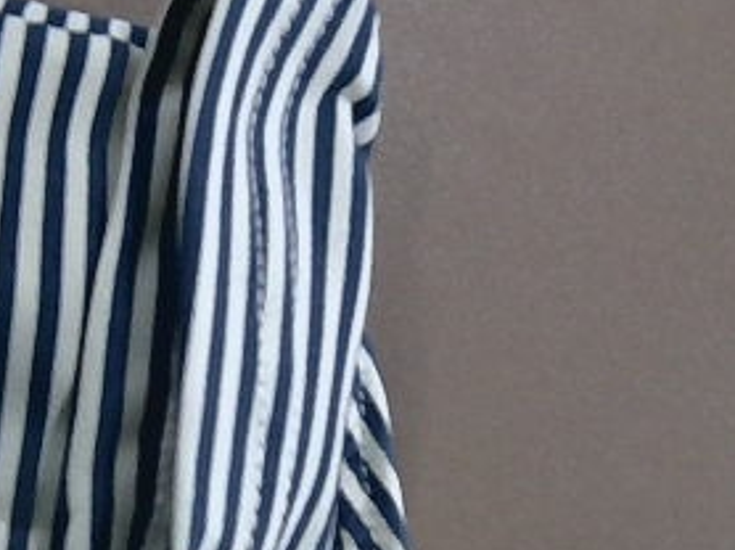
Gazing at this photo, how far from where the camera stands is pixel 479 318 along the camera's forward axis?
210 millimetres

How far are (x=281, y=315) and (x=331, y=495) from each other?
2.8cm

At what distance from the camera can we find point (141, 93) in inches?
7.17

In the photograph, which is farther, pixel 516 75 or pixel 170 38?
pixel 516 75

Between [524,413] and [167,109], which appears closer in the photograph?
[167,109]

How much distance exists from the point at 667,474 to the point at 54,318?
0.368 ft

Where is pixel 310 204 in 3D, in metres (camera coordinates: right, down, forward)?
(-0.009, -0.010, 0.187)

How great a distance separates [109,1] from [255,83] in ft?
0.091

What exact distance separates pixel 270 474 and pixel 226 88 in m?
0.056

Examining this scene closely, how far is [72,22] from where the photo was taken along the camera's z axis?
186 mm

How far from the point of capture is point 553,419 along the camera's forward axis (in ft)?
0.698

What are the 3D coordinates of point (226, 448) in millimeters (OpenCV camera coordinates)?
(-20, 24, 168)

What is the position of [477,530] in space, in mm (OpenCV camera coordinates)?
(18, 42, 203)

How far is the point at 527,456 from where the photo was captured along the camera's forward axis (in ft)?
0.687

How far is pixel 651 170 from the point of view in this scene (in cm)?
22.7

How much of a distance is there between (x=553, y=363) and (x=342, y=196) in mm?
50

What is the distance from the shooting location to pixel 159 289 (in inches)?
7.01

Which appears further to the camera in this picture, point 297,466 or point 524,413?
point 524,413

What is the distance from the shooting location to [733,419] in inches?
8.95

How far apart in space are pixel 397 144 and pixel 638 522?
0.255ft

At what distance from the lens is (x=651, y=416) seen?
0.221 metres
